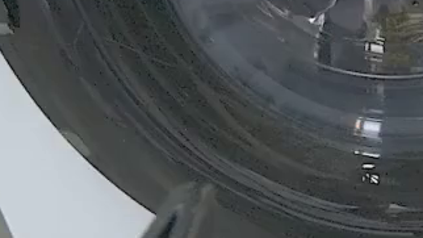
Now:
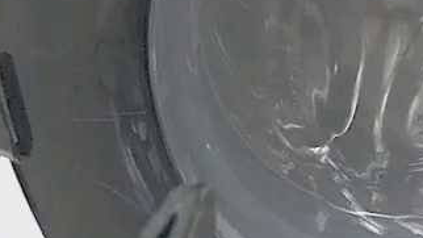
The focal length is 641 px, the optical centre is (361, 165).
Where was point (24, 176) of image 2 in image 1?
[13, 52]
